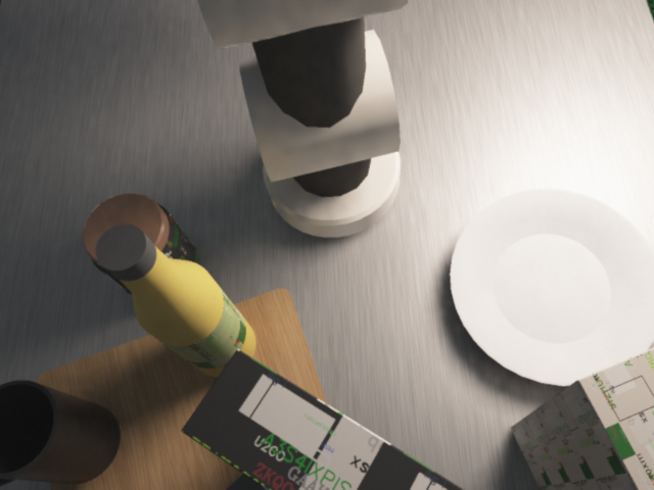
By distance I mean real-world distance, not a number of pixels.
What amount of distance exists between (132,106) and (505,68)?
426 millimetres

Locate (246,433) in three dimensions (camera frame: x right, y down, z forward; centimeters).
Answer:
(-4.4, 10.4, 33.3)

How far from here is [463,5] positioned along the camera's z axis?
709mm

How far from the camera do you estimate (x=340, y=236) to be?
596 mm

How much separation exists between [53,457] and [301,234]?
0.943 feet

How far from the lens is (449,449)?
0.509 metres

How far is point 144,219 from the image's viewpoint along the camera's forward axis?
521mm

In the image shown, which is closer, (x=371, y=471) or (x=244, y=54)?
(x=371, y=471)

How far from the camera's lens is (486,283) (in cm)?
55.9

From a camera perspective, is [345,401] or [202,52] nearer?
[345,401]

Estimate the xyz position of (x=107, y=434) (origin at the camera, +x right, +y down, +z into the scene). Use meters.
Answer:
(-0.186, 0.161, 0.521)

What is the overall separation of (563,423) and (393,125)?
0.255 m

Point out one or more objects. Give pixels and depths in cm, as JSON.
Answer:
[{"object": "bottle", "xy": [176, 300], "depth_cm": 40.8}, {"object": "plate", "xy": [556, 285], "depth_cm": 55.3}, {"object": "mug", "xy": [25, 432], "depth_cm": 51.6}]

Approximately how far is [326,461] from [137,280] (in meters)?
0.156

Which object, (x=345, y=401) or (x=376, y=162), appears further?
(x=376, y=162)

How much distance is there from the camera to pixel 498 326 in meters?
0.538

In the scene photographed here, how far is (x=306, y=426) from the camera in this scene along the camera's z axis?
331mm

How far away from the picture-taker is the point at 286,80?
1.370ft
